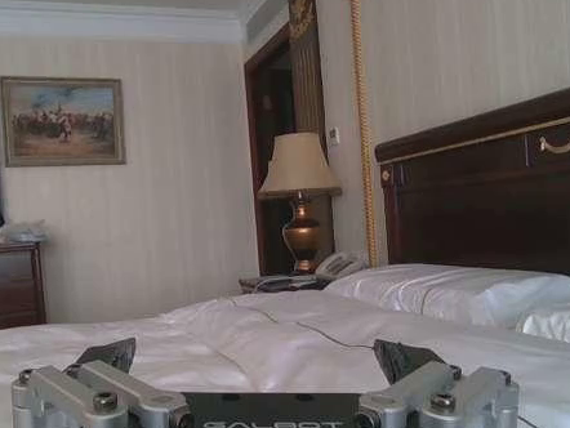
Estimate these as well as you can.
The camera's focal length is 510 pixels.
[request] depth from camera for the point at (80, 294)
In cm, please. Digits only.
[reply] 342.8
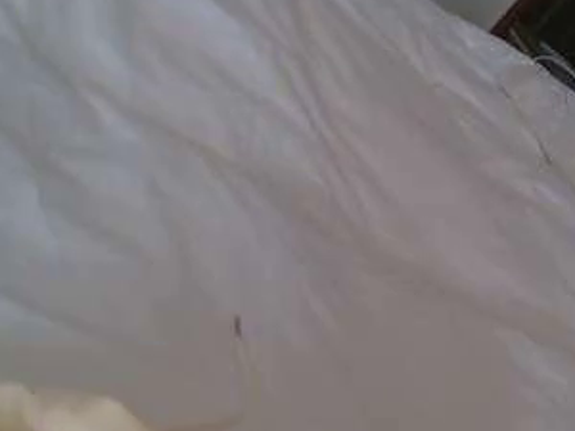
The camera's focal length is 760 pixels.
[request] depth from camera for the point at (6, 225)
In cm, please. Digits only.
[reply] 38.3
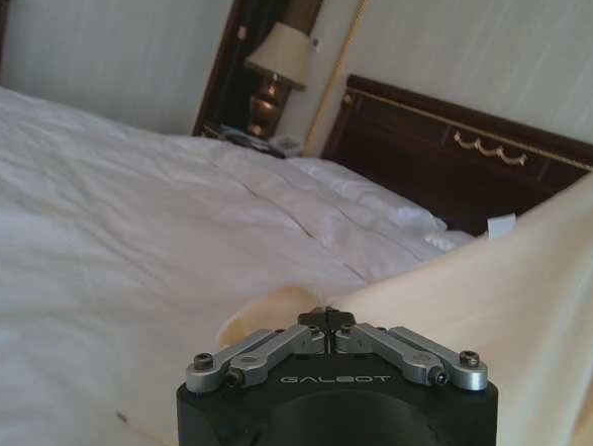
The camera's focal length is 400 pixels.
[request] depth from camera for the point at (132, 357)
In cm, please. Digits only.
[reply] 44.4
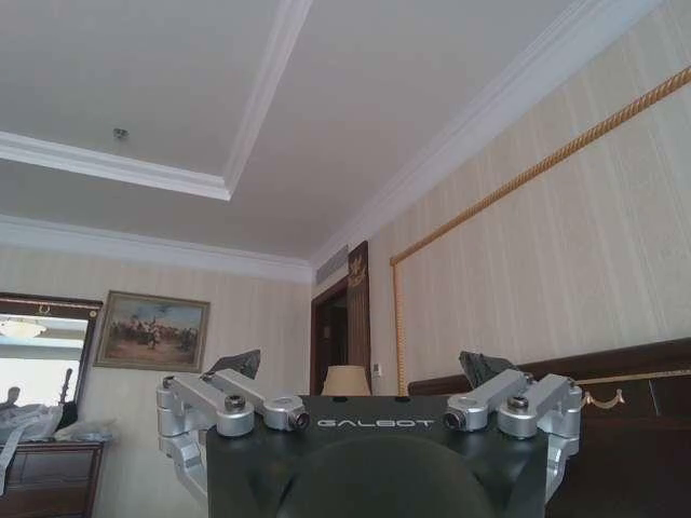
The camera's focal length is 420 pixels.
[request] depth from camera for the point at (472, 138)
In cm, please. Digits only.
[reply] 221.7
